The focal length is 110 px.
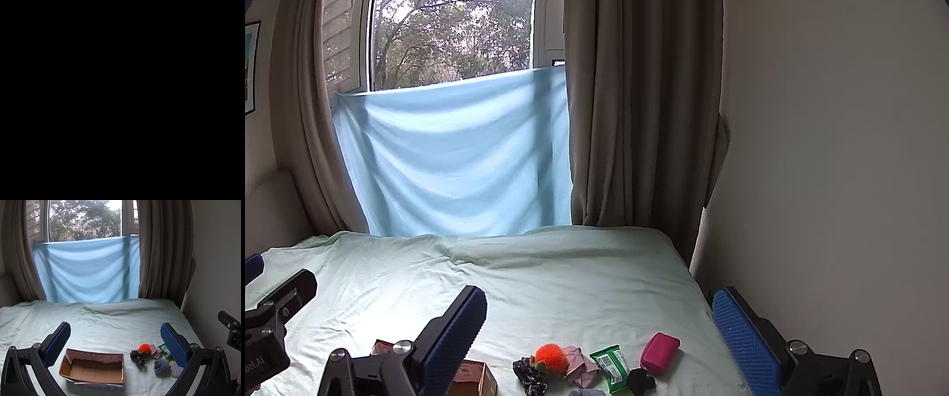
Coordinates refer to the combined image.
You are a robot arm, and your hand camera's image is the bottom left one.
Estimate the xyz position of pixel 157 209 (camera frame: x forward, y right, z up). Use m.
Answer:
(0.607, 0.309, 0.709)

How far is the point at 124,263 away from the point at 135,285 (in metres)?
0.258

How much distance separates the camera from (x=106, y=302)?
48.05 inches

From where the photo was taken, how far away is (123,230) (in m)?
0.927

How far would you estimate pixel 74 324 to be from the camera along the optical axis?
75.4cm

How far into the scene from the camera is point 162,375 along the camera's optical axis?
0.425m

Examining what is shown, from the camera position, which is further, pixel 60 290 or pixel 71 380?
pixel 60 290

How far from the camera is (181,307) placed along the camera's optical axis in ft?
3.397

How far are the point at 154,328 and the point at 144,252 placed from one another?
0.609 meters

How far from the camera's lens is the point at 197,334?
29.14 inches

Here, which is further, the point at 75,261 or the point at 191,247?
the point at 75,261

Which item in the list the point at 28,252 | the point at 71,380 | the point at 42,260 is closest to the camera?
the point at 71,380

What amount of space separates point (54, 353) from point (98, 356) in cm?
48.3

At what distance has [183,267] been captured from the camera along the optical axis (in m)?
0.882

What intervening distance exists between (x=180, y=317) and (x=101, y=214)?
1.278 meters

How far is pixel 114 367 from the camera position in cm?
48.2

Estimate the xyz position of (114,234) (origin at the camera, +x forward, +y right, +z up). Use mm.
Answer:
(979, -54, 670)
